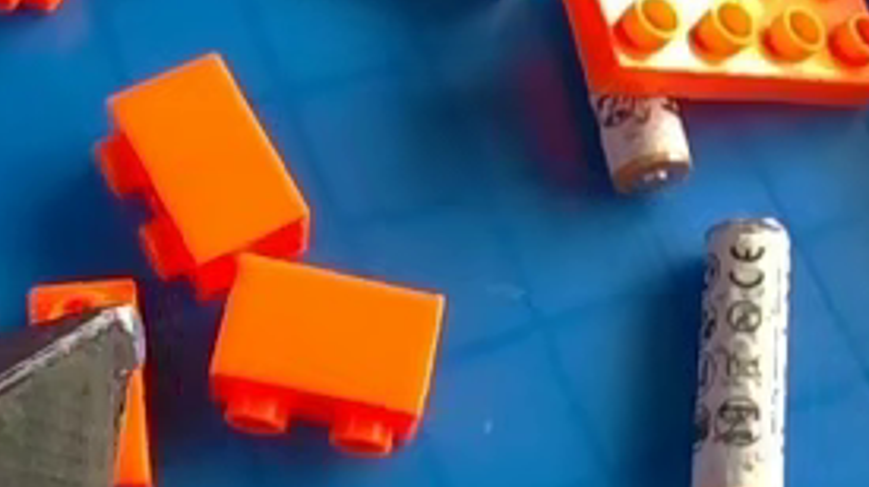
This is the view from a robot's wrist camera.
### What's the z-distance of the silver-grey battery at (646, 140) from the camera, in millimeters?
The depth is 194mm.

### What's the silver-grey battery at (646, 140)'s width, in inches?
Maybe 0.5in.

